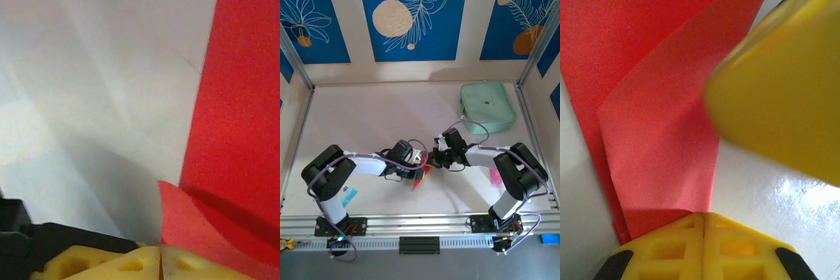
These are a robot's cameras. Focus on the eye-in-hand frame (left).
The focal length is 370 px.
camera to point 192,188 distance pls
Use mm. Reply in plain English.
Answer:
Point 192,188 sits 124 millimetres from the camera.
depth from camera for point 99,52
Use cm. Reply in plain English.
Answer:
The range from the camera to point 99,52 is 15.0 centimetres.
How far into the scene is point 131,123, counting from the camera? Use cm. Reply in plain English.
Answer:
From the lens, point 131,123 is about 14.5 centimetres away.
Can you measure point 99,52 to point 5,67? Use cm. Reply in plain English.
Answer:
The 3D distance between point 99,52 and point 5,67 comes to 11.3 centimetres.
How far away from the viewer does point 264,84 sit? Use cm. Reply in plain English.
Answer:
The distance from the camera to point 264,84 is 9.3 centimetres.
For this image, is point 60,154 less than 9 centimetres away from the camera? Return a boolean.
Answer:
False
